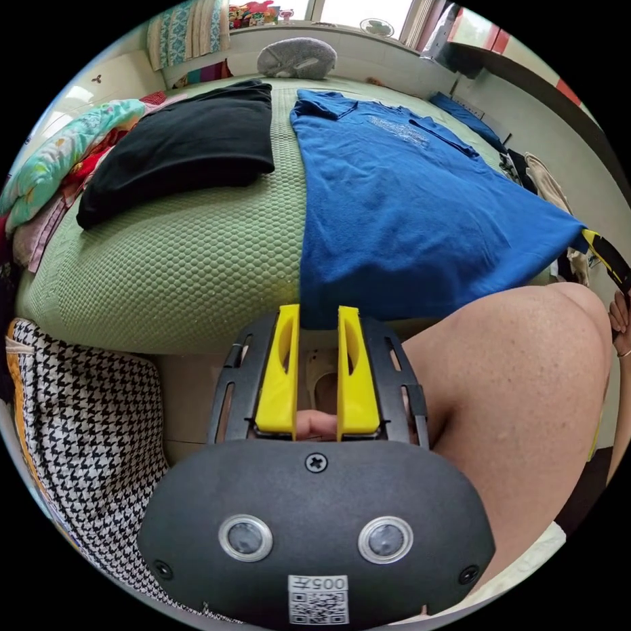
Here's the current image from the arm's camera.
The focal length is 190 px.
Prompt: distance from camera to the surface at (201, 350)?
A. 9 inches B. 71 inches C. 18 inches D. 36 inches
Response: A.

Prompt: distance from camera to the surface at (386, 268)?
A. 27 inches B. 12 inches C. 8 inches D. 18 inches
Response: C.

Prompt: distance from camera to the surface at (155, 286)?
A. 3 inches B. 7 inches
Response: B.

Prompt: distance from camera to the surface at (257, 264)?
A. 13 inches B. 21 inches C. 7 inches D. 37 inches
Response: C.

Prompt: distance from camera to the surface at (202, 314)?
A. 2 inches B. 4 inches C. 7 inches
Response: C.

Prompt: distance from camera to the surface at (367, 197)?
A. 8 inches B. 6 inches
Response: A.

Prompt: Please estimate how far the surface at (413, 408) lies from the surface at (386, 268).
A. 25 inches B. 6 inches C. 48 inches D. 13 inches
Response: B.

